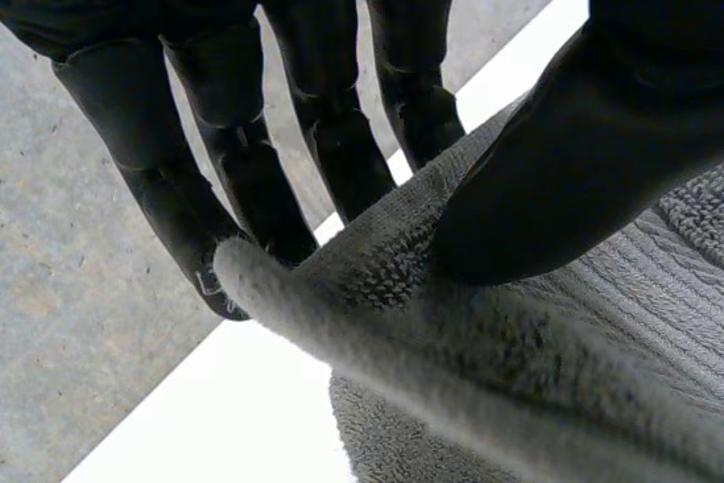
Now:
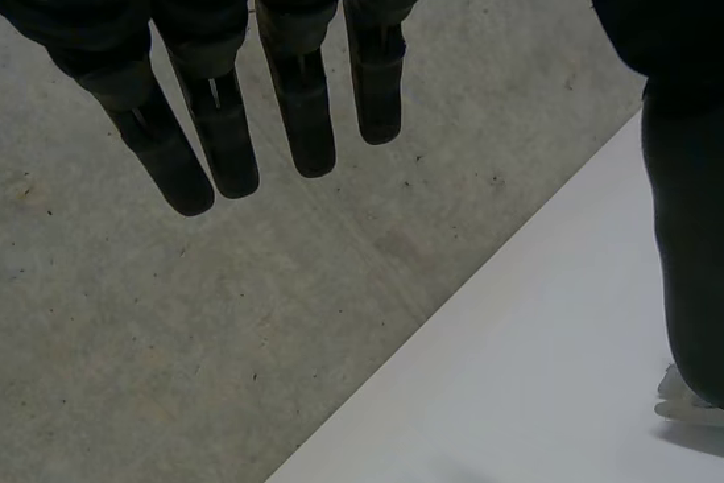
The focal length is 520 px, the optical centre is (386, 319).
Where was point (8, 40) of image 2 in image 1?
out of view
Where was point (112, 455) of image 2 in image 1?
out of view
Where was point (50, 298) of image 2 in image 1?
out of view
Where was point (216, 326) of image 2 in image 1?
[101, 214]
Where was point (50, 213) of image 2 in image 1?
out of view
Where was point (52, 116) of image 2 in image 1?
out of view
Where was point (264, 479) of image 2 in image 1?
[164, 376]
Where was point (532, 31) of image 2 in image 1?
out of view
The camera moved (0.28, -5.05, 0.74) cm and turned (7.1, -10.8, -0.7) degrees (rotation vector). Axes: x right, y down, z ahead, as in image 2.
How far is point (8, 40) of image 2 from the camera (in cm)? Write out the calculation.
Match in image 1: out of view, so can't triangulate
Depth ≈ 52.3 cm
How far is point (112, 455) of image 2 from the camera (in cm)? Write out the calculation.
Match in image 1: out of view, so can't triangulate
Depth ≈ 56.1 cm
